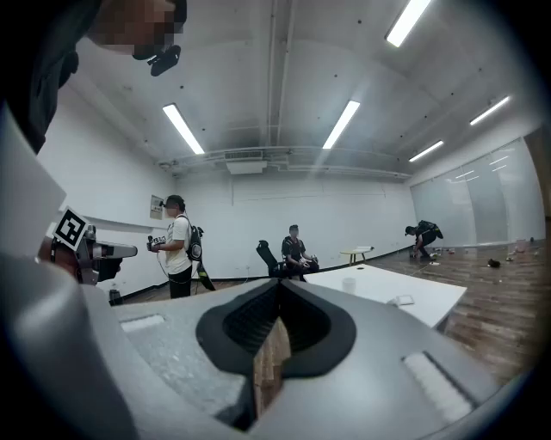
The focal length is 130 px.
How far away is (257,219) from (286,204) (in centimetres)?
76.4

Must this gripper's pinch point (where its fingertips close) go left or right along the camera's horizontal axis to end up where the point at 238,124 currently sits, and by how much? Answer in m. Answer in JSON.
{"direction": "left", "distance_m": 0.769}

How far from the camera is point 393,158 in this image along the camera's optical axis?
3.152 m

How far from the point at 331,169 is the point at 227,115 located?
2.479m

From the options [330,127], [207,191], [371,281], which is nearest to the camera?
[371,281]

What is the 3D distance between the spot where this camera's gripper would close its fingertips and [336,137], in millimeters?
2504

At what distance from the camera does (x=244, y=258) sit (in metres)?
2.921

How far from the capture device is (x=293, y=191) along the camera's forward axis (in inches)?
125.29

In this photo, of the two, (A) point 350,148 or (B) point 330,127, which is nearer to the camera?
(B) point 330,127

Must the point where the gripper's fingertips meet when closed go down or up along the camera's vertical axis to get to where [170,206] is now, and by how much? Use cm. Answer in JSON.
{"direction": "up", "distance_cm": 19.9}

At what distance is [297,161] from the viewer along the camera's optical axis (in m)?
3.169

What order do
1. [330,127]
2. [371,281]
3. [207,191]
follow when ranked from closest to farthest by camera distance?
1. [371,281]
2. [330,127]
3. [207,191]

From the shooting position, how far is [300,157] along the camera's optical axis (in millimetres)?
3172

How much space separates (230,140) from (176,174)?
177.8cm

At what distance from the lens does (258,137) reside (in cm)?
241.4

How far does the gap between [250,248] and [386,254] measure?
12.634 ft

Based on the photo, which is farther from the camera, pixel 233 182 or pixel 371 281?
pixel 233 182

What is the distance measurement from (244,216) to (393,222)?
435.4 cm

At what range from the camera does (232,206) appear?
3.004 m

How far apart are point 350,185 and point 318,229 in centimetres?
162.5

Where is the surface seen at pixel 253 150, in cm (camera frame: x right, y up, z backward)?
(-52.2, 135.0, -233.3)

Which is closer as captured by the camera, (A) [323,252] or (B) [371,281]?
(B) [371,281]

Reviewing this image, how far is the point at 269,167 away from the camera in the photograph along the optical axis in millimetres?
3198

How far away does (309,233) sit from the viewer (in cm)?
310.4

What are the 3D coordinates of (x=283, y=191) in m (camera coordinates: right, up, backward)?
(0.078, 0.716, -3.160)

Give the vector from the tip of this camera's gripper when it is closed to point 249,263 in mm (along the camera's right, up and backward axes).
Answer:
(-721, -955, -2813)

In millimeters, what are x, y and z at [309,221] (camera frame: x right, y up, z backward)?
(705, -25, -3135)
